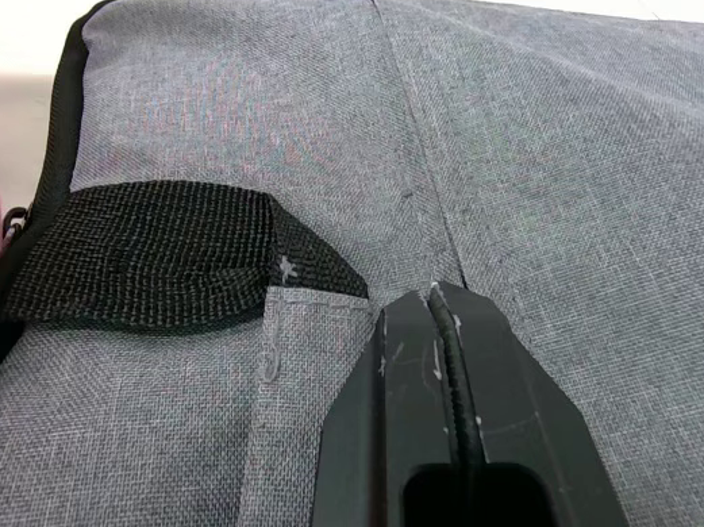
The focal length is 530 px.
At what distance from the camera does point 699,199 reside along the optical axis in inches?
3.95

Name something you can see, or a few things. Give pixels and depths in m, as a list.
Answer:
- laptop bag (596,189): 0.105 m

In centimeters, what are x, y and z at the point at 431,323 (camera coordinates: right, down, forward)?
(1.2, 0.9, 7.8)

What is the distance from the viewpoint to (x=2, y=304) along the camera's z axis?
0.315ft

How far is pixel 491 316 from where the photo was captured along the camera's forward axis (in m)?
0.076

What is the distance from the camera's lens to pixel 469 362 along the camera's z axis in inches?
2.64

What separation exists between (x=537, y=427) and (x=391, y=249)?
53 mm

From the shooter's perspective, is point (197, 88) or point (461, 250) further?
point (197, 88)

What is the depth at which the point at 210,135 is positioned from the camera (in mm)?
128

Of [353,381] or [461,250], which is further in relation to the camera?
[461,250]

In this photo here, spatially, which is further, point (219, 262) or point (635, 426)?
point (219, 262)

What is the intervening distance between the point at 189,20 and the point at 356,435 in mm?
137

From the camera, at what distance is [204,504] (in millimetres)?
77

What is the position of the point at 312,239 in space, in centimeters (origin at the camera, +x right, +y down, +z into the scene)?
(-0.8, -0.5, 10.7)

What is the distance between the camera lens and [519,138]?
116 mm

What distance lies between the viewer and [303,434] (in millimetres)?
81

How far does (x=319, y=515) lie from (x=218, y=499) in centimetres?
2.7

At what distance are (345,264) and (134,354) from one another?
4.0 centimetres
